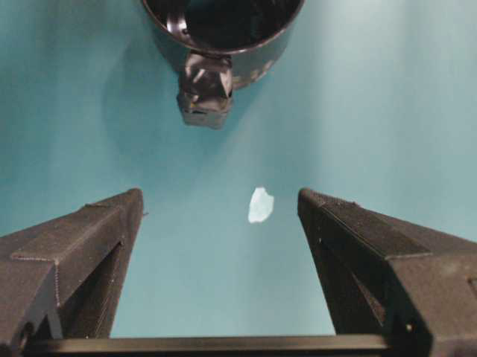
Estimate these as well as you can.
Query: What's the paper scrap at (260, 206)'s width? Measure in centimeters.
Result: Something like 1.3 cm.
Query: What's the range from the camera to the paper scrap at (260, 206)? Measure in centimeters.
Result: The camera is 24.9 cm from the paper scrap at (260, 206).
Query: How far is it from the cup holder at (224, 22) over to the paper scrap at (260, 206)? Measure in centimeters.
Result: Just about 9.9 cm.
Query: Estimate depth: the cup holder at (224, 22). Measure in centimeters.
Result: Roughly 25.1 cm.
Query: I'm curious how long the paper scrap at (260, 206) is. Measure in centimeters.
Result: 1.9 cm.
